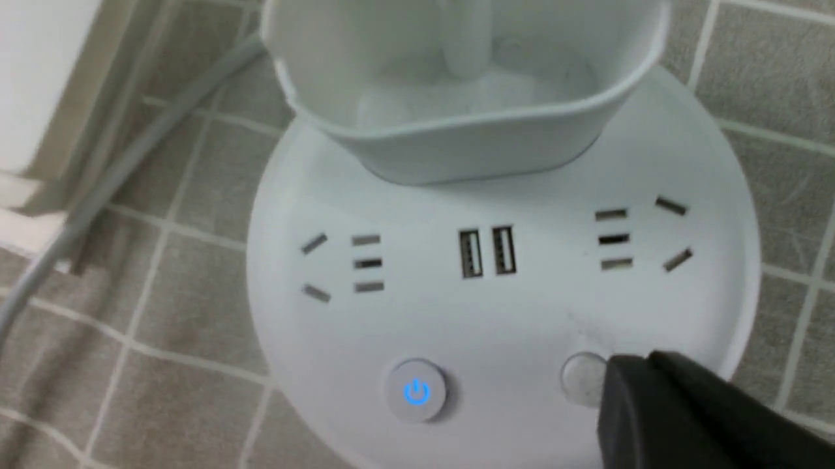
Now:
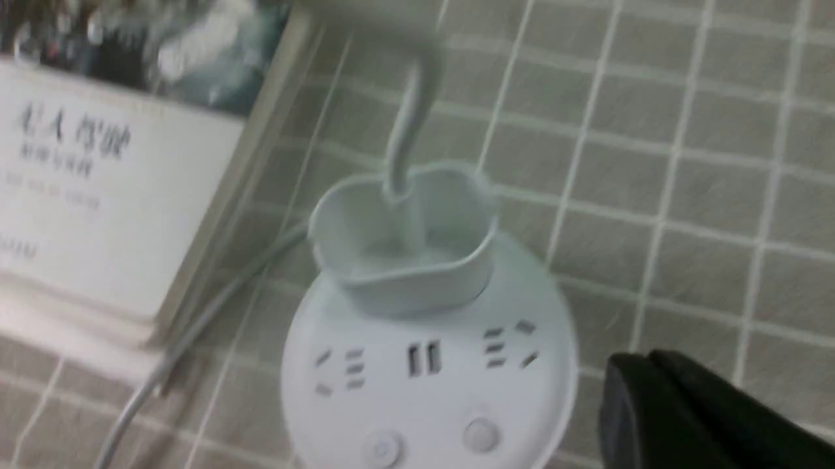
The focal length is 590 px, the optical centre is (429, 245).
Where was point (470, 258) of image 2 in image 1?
[622, 88]
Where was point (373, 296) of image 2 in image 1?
[395, 157]
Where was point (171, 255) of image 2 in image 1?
[37, 62]
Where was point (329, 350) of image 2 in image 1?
[322, 234]
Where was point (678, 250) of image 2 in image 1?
out of view
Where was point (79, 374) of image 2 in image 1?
out of view
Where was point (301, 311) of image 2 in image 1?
[268, 168]
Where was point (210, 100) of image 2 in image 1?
out of view
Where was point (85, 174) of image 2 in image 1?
out of view
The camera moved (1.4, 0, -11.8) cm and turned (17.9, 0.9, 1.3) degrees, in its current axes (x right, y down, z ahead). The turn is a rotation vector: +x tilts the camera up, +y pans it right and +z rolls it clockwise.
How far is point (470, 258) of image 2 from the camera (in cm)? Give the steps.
Match in image 1: (622, 88)
Lens distortion: small
Corrected for the turn = (622, 88) rotated by (-17.9, -0.9, -1.3) degrees = (604, 272)
Disparity in x = 604 - 470 = 134 px
Pixels from centre = 604 - 429 = 175 px
Depth = (focal length * move right - pixels from centre * move ahead) / disparity = (590 * 1.4 - 175 * (-11.8)) / 134 = (826 - (-2065)) / 134 = 2891 / 134 = 21.6 cm
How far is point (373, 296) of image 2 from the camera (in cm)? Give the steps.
Match in image 1: (395, 157)
Lens distortion: small
Corrected for the turn = (395, 157) rotated by (-17.9, -0.9, -1.3) degrees = (386, 344)
Disparity in y = 344 - 296 = 48 px
Pixels from centre = 344 - 245 = 99 px
Depth = (focal length * move down - pixels from centre * move ahead) / disparity = (590 * 0 - 99 * (-11.8)) / 48 = (0 - (-1168.2)) / 48 = 1168.2 / 48 = 24.3 cm
